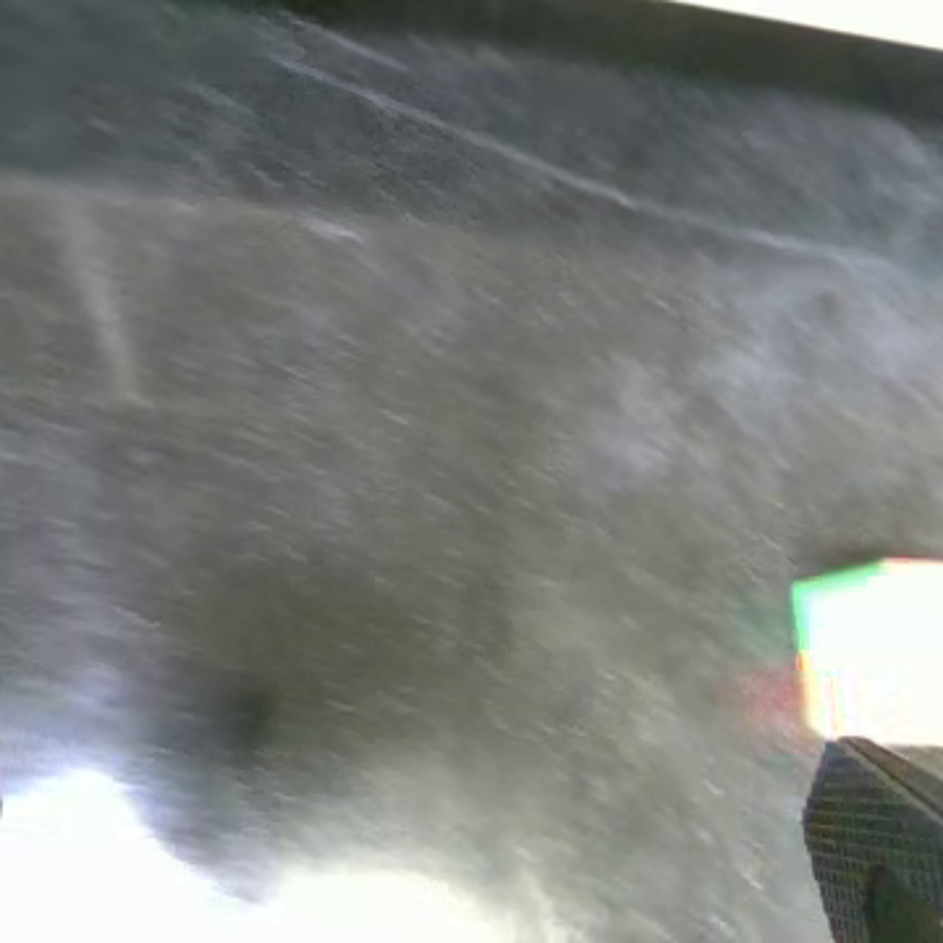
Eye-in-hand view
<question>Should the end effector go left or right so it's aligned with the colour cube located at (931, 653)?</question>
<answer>Right.</answer>
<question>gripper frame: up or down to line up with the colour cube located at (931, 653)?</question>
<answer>Down.</answer>
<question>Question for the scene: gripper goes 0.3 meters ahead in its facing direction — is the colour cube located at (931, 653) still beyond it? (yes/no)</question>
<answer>No.</answer>
